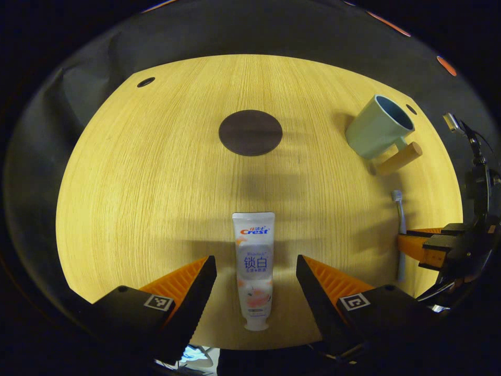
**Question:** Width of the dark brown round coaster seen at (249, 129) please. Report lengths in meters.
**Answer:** Around 0.094 meters, I'd say.

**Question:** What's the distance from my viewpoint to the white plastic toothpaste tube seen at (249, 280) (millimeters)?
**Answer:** Its depth is about 157 millimeters.

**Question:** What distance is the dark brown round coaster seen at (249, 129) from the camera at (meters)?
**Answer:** The depth is 0.232 meters.

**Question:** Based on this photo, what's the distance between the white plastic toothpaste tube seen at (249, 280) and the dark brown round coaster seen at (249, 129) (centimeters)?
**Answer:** Approximately 22.5 centimeters.

